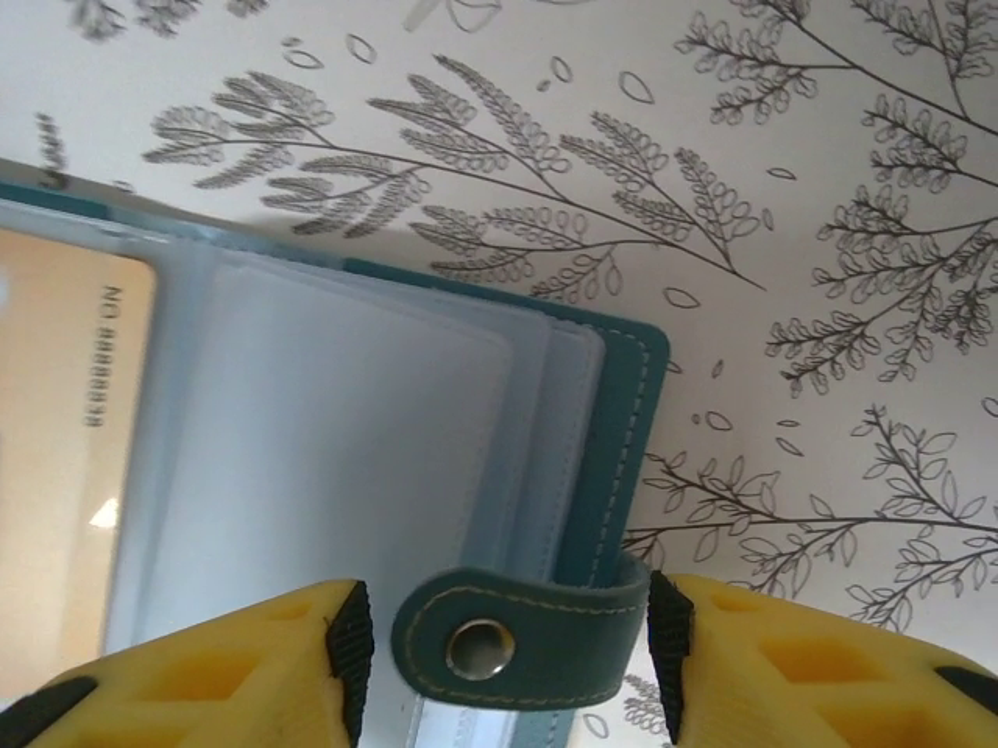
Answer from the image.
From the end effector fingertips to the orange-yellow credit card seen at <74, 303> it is 8.8 cm.
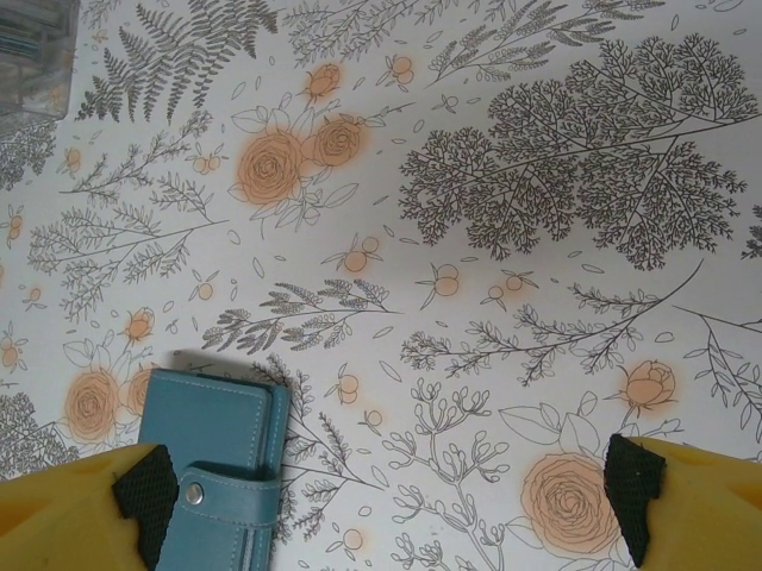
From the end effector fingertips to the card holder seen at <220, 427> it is 15.6 cm.
